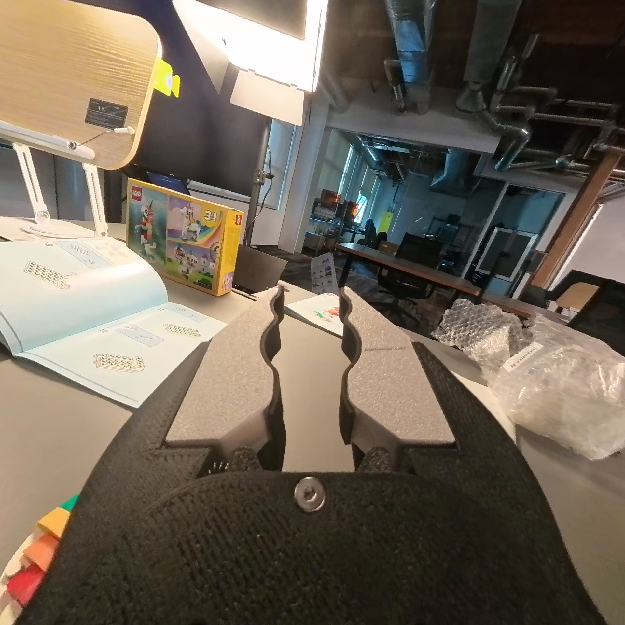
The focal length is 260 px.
From where the camera sits, does the open instruction booklet near [84, 304] lie nearer than the grey table near [67, 439]? Answer yes or no.
Answer: No
Work out how far pixel [199, 173] is from the camera's viewpoint. Roughly is fine. Reply in plain English.
Answer: The image puts pixel [199, 173] at a depth of 174 cm.
What is the direct line distance between the grey table near [67, 439] and the open instruction booklet near [84, 304]? Roughly is fine. Reply in plain English.
Answer: The direct distance between the grey table near [67, 439] and the open instruction booklet near [84, 304] works out to 16 cm.
Let me know the depth of pixel [6, 567]. Roughly is fine. Reply in plain English.
Answer: The camera depth at pixel [6, 567] is 11 cm.
